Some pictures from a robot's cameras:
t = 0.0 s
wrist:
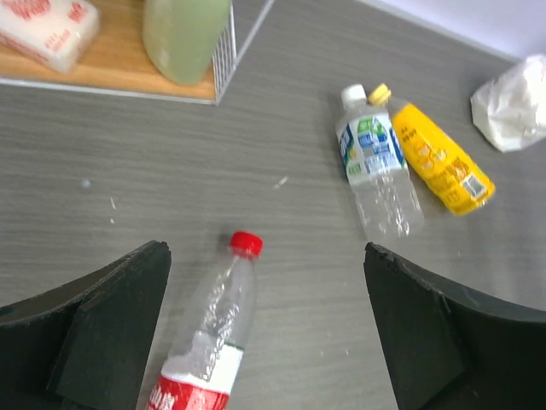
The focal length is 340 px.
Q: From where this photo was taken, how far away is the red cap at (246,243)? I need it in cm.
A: 33.0 cm
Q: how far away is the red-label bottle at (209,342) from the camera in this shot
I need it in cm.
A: 28.1 cm
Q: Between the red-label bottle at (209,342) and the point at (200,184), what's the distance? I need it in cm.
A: 16.3 cm
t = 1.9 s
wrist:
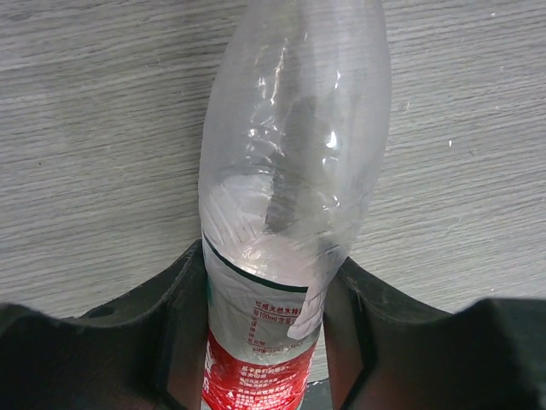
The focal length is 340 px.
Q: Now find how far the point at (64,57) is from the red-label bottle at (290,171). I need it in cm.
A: 8.9 cm
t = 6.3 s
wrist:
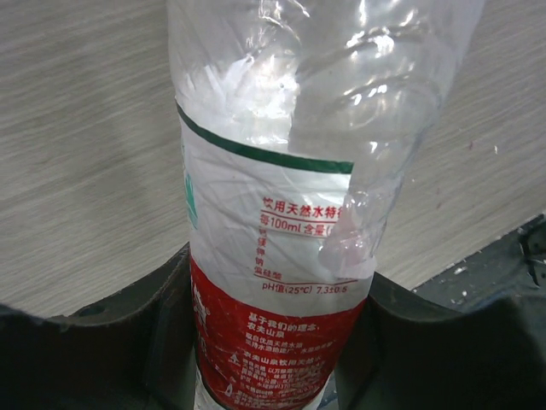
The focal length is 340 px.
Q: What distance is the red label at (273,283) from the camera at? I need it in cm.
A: 6.9 cm
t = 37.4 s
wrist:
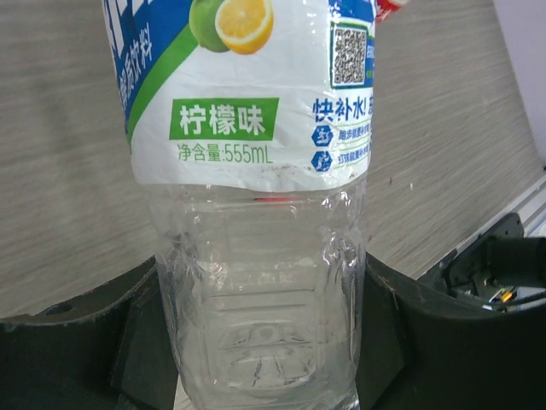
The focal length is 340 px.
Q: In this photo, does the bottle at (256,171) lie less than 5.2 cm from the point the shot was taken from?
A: no
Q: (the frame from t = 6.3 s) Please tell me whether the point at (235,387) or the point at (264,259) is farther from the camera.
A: the point at (235,387)
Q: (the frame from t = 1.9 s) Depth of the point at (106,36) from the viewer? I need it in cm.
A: 11.4 cm
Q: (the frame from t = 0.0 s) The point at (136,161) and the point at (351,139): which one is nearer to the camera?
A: the point at (136,161)
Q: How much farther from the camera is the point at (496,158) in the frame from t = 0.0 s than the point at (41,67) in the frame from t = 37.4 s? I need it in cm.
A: 39.6 cm
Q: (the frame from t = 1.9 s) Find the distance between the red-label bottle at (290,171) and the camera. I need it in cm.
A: 10.5 cm
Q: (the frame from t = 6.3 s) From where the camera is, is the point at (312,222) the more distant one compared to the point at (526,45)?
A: no
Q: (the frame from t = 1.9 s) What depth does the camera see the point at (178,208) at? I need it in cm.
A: 15.3 cm
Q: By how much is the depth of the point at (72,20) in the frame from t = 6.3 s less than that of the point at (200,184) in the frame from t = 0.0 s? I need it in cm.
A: 12.1 cm
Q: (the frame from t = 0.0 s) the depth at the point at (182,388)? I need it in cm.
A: 26.1 cm
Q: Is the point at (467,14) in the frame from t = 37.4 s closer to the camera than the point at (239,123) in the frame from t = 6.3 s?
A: no
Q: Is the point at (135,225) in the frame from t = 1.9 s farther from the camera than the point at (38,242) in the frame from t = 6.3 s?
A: no
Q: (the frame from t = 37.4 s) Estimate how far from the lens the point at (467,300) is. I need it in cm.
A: 39.9 cm
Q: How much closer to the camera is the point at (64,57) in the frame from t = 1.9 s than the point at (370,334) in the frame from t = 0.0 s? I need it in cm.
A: 29.4 cm
